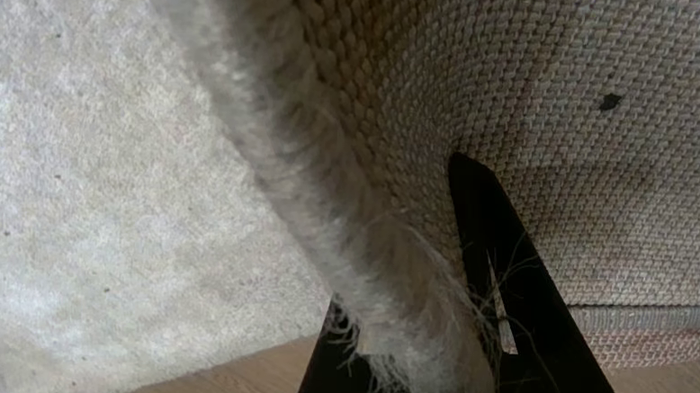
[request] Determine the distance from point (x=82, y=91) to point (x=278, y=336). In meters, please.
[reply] Roughly 0.252 meters in a straight line.
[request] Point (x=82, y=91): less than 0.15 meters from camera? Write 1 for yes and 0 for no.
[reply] 0
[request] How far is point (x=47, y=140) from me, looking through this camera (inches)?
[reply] About 14.3 inches from the camera.
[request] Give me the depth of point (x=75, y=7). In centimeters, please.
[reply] Point (x=75, y=7) sits about 28.8 centimeters away.
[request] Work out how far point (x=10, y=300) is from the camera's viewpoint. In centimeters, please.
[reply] Somewhere near 52.6 centimeters.
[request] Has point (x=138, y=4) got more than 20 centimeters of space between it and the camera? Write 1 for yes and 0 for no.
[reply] 1
